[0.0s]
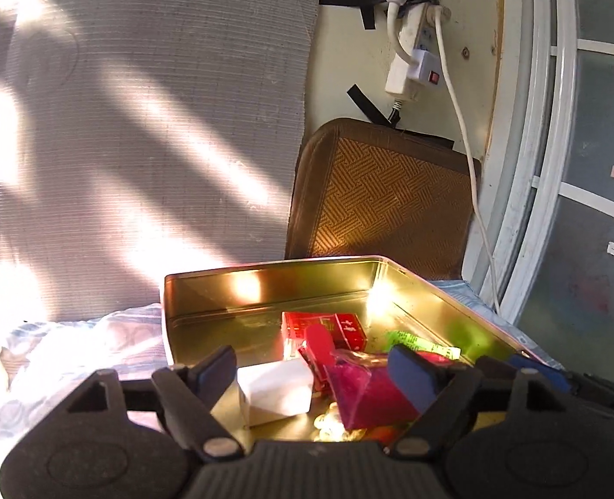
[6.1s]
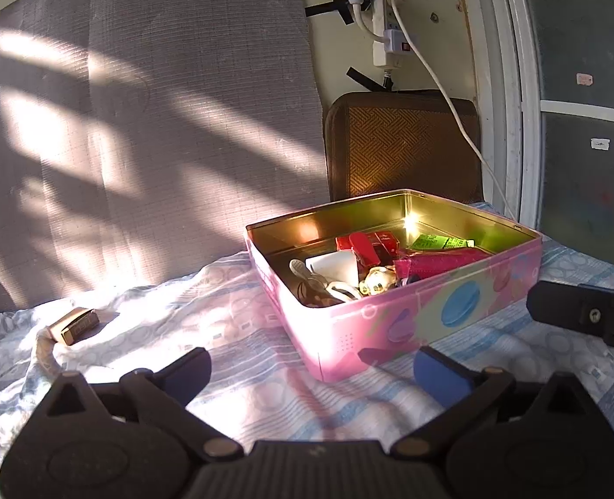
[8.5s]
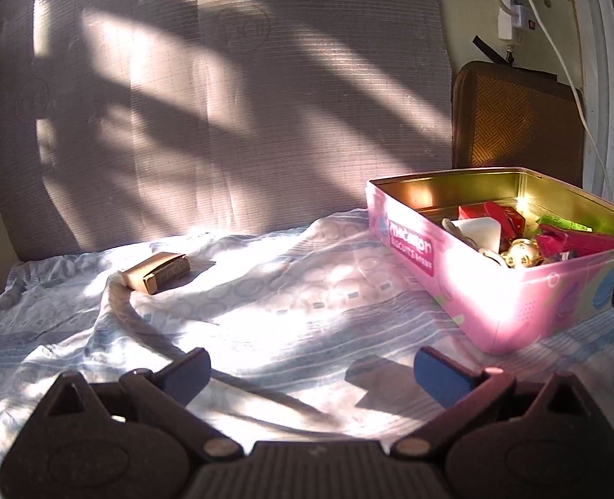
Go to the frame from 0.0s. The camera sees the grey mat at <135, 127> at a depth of 291 mm.
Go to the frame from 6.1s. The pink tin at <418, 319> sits 266 mm from the camera.
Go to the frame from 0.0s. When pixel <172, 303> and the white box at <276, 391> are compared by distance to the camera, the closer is the white box at <276, 391>.
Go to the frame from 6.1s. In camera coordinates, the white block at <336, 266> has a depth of 378 mm.
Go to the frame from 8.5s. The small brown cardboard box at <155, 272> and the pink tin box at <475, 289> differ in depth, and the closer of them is the pink tin box.
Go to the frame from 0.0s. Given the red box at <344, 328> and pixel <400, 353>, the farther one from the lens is the red box at <344, 328>.
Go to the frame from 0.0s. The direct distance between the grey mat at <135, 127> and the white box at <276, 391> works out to 292 mm.
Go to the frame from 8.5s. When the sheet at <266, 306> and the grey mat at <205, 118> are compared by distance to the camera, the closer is the sheet.
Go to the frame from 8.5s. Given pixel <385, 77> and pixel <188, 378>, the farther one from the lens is pixel <385, 77>.
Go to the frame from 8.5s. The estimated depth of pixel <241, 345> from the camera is 252 mm.
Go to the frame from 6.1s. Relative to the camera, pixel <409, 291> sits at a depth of 253 mm.
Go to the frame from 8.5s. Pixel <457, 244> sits 232 mm from the camera.
